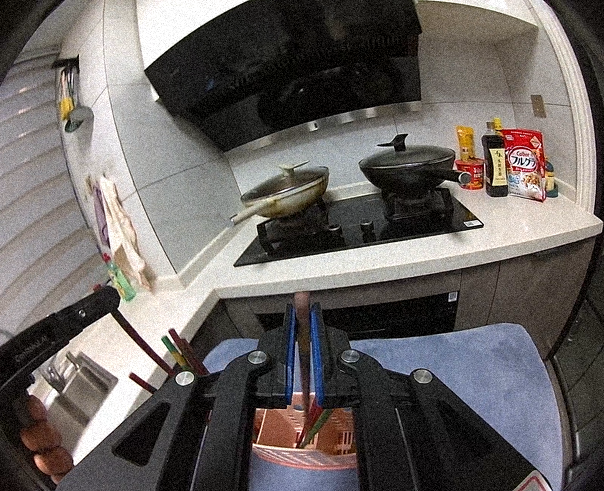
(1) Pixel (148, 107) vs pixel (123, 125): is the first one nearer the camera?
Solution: nope
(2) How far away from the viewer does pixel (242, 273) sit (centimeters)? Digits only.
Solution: 68.0
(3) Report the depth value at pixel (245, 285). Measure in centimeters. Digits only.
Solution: 61.7
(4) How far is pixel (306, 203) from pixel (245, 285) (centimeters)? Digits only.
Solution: 31.2
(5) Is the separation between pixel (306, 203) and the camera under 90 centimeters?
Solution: yep
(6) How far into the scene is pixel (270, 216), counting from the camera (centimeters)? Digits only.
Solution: 75.2
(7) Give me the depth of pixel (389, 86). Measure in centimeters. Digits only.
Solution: 65.1
